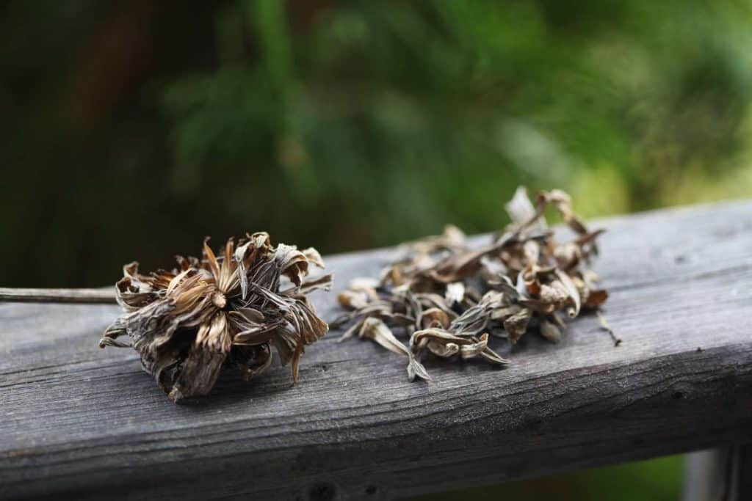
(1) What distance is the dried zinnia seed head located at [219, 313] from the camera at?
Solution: Approx. 226mm.
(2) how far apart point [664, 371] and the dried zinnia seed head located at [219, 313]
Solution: Approx. 95mm.
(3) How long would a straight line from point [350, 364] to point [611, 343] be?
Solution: Approx. 58mm.
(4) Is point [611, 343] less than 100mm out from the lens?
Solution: No.
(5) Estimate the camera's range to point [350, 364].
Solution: Approx. 238mm.
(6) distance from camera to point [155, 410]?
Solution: Approx. 219mm.
